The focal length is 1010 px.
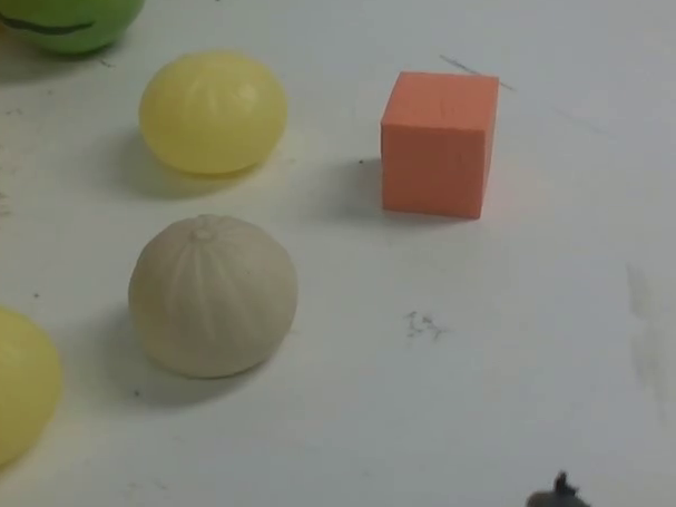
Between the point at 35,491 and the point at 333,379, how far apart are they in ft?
0.306

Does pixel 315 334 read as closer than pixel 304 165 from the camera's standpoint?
Yes

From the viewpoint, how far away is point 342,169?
38.9cm

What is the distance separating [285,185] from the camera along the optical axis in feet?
1.259

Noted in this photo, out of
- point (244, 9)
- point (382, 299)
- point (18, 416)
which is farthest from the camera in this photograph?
point (244, 9)

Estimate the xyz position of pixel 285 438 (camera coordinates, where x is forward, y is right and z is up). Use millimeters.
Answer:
(288, -15, -53)

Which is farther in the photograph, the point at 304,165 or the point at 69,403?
the point at 304,165

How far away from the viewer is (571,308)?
0.324 m

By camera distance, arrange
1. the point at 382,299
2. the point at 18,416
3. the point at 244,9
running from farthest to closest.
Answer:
the point at 244,9 → the point at 382,299 → the point at 18,416

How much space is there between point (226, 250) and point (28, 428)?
0.075m

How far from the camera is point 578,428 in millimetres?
286

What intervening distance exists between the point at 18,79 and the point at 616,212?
269mm

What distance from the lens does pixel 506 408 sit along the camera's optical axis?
0.293 meters

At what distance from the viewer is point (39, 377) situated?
0.275m

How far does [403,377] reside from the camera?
0.999 feet

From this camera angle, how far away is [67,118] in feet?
1.410

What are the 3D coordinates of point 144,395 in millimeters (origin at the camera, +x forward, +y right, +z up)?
(304, -59, -43)

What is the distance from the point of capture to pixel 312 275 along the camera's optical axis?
342 millimetres

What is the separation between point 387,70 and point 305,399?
19.2 centimetres

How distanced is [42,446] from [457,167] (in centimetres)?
16.3

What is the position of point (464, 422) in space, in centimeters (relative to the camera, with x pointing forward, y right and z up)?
(28.9, 3.6, -4.9)
